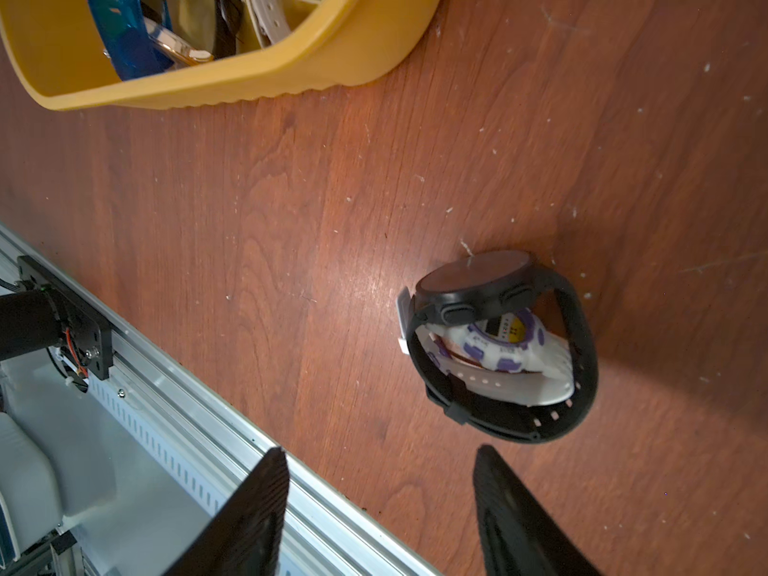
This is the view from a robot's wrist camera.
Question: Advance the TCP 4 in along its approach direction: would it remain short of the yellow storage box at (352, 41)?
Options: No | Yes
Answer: No

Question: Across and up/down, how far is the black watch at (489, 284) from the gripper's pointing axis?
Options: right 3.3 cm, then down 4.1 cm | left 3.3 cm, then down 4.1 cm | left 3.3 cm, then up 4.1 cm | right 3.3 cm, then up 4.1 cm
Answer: right 3.3 cm, then up 4.1 cm

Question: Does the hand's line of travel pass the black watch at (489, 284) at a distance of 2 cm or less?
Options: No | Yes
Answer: No

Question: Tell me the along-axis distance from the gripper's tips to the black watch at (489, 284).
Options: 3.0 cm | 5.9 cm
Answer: 3.0 cm

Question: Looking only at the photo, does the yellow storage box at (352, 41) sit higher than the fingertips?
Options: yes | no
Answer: yes

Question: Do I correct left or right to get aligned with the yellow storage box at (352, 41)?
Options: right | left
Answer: left

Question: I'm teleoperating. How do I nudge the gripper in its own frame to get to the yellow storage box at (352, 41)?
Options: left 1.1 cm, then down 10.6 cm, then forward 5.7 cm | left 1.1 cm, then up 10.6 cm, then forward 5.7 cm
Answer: left 1.1 cm, then up 10.6 cm, then forward 5.7 cm

